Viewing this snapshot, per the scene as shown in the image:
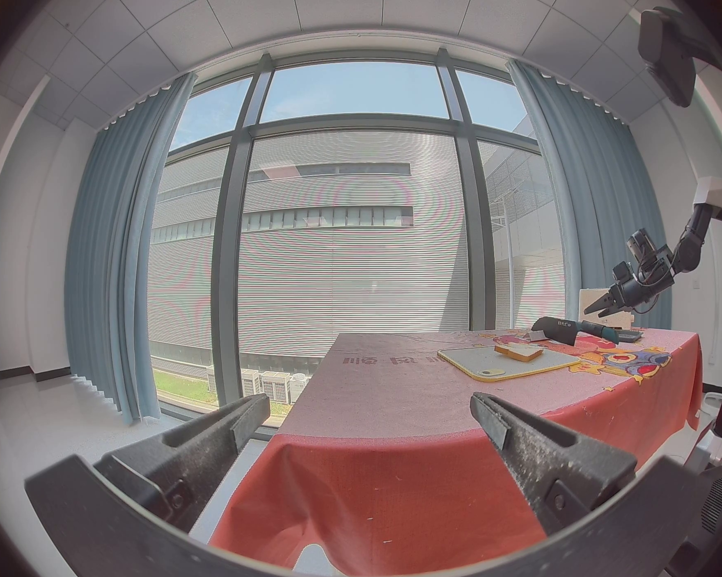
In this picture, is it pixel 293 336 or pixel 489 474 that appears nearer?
pixel 489 474

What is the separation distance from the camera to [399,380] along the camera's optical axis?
0.302 meters

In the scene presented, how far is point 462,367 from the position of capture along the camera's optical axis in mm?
337

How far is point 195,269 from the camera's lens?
120.0 cm

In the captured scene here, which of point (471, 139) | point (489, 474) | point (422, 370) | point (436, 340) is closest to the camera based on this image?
point (489, 474)

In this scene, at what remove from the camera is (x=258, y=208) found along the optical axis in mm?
1230

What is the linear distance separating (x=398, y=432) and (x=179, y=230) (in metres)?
1.770

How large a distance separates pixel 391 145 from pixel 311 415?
4.884ft

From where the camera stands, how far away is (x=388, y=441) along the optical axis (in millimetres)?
154

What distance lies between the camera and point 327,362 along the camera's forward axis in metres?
0.397

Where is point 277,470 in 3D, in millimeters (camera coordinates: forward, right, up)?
(138, -71, -153)

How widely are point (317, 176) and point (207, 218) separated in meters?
0.789

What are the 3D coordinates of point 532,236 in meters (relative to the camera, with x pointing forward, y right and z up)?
(1.119, 1.096, 0.336)

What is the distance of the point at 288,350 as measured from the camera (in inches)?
47.38

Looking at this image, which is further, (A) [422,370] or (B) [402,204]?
(B) [402,204]

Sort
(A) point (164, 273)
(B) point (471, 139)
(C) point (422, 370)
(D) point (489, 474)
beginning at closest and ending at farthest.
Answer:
(D) point (489, 474) → (C) point (422, 370) → (B) point (471, 139) → (A) point (164, 273)

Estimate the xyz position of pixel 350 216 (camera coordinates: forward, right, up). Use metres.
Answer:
(1.212, -0.062, 0.419)

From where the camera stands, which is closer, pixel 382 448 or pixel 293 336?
pixel 382 448

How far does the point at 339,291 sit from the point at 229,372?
0.812 m

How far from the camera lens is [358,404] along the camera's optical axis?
0.229m

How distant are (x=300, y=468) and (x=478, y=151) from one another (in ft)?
5.035

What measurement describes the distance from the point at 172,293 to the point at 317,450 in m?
1.673

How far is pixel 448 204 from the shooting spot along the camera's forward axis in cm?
120.1
